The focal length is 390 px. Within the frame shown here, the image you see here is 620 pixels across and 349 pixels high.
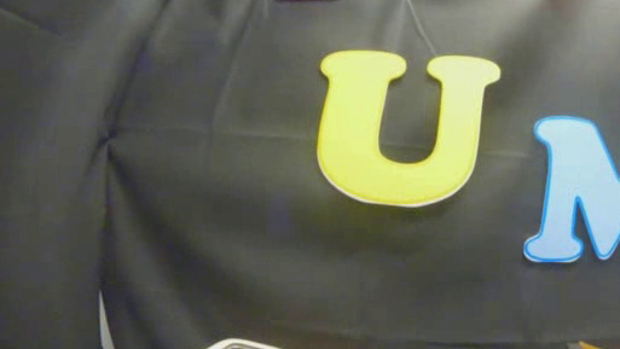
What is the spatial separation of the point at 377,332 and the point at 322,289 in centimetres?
14.2

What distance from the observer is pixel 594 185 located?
1.889ft

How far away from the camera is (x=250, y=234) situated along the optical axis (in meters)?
0.765

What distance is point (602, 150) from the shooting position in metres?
0.576

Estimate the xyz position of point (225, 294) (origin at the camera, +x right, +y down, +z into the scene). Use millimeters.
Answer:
(-197, 276, 781)

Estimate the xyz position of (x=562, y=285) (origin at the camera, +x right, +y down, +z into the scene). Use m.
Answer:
(0.450, 0.243, 0.574)

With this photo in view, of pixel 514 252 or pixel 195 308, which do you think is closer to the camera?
pixel 514 252

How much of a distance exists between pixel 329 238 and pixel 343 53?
1.367 feet

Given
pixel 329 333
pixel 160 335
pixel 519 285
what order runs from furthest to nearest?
pixel 160 335 → pixel 329 333 → pixel 519 285

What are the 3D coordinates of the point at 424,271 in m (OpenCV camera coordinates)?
(0.201, 0.202, 0.663)

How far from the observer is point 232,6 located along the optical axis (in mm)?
871

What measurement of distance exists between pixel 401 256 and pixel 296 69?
0.475 metres

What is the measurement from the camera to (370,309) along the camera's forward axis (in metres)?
0.689

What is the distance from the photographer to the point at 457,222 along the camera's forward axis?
652mm

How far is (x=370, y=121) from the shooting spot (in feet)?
2.352

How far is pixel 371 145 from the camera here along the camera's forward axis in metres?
0.708

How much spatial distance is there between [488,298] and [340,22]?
0.711m

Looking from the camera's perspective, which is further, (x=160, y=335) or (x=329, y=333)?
(x=160, y=335)

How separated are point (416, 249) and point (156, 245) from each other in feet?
1.895

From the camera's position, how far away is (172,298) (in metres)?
0.824

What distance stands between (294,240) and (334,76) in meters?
0.370

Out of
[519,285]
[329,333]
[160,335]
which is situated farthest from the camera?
[160,335]

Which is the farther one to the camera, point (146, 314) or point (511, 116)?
point (146, 314)
